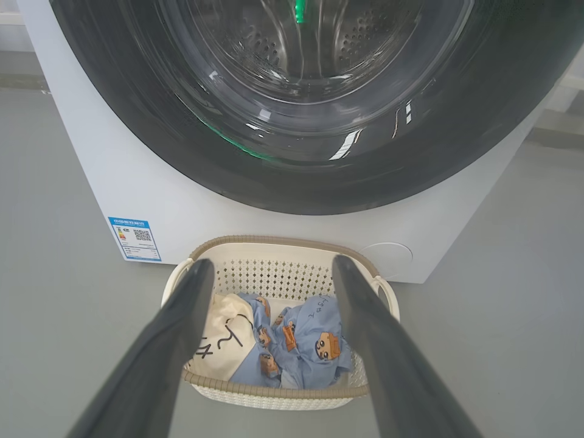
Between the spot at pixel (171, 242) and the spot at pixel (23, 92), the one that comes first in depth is the spot at pixel (171, 242).
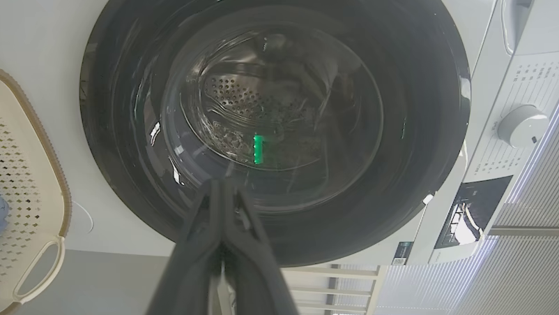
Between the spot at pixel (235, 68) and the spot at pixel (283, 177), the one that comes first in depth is the spot at pixel (235, 68).
